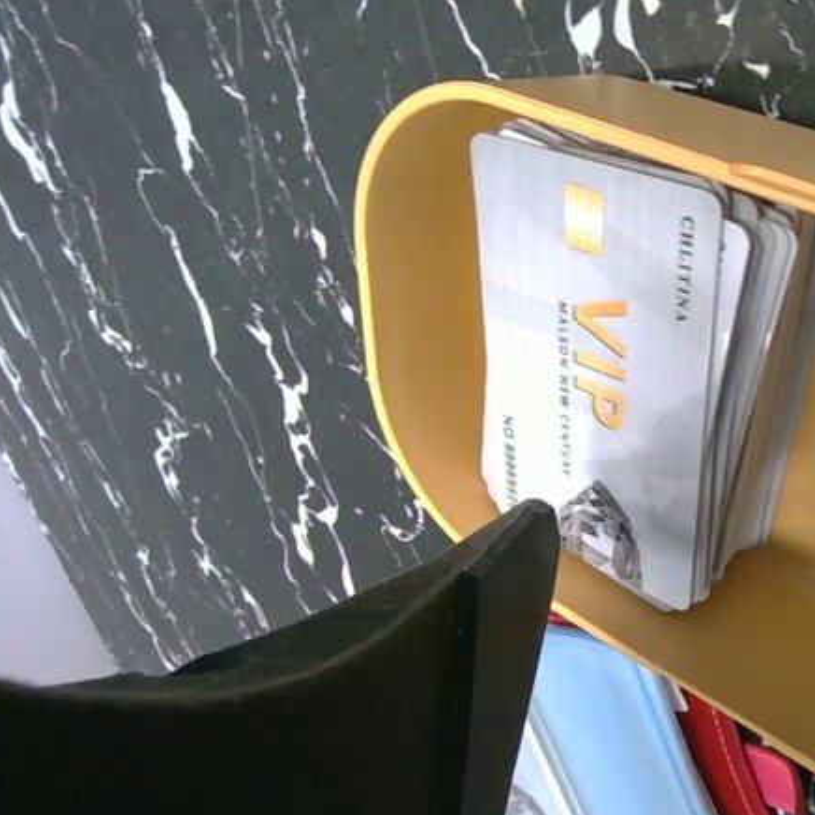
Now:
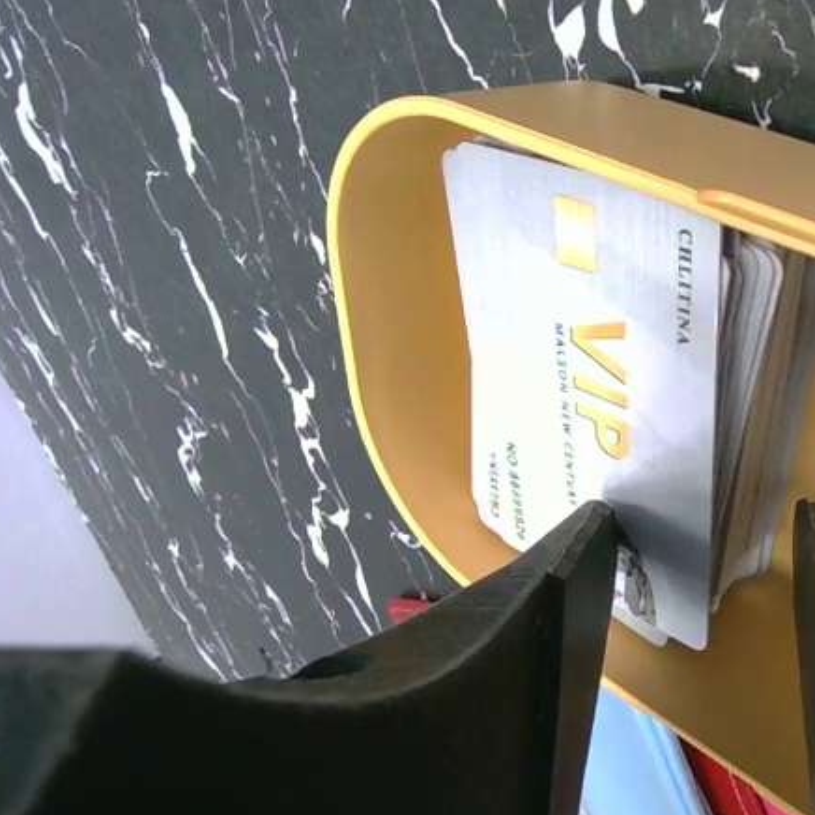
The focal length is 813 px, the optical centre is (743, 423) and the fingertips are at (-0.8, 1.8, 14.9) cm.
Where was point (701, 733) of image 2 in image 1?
[711, 690]
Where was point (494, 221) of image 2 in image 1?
[508, 208]
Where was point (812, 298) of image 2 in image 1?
out of view
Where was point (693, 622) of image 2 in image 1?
[680, 585]
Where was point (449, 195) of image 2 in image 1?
[475, 179]
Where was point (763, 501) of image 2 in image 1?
[763, 475]
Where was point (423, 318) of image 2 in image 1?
[440, 301]
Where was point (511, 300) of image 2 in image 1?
[521, 281]
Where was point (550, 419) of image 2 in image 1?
[550, 393]
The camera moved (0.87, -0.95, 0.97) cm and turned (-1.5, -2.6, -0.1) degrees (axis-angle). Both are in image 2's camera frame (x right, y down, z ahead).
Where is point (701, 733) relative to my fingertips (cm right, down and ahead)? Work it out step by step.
Same point in image 1: (711, 690)
Lens distortion: small
Corrected for the turn = (711, 690) rotated by (1.5, 2.6, 0.1) degrees = (748, 666)
Disparity in y = 666 - 733 = -67 px
Pixels from centre = 666 - 423 = 243 px
Depth = (focal length * move down - pixels from centre * move ahead) / disparity = (813 * (-0.95) - 243 * 0.97) / (-67) = (-772.35 - 235.71) / (-67) = -1008.06 / (-67) = 15.0 cm
Right of the camera = (x - centre x) * depth / focal length = (701 - 743) * 15.0 / 813 = -0.8 cm
Down from the camera = (y - centre y) * depth / focal length = (733 - 423) * 15.0 / 813 = 5.7 cm
Offset = (right, down, depth) - fingertips = (-0.8, 5.7, 15.0) - (-0.8, 1.8, 14.9) = (0.0, 3.9, 0.1) cm
If I closed now, would that point be between the fingertips? no
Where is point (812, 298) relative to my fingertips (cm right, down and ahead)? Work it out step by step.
Same point in image 1: out of view, so can't triangulate
Estimated depth ~ 13.6 cm
Right of the camera = (x - centre x) * depth / focal length = (812 - 743) * 13.6 / 813 = 1.2 cm
Down from the camera = (y - centre y) * depth / focal length = (298 - 423) * 13.6 / 813 = -2.1 cm
Offset = (right, down, depth) - fingertips = (1.2, -2.1, 13.6) - (-0.8, 1.8, 14.9) = (2.0, -3.9, -1.3) cm
If I closed now, would that point be between the fingertips? no
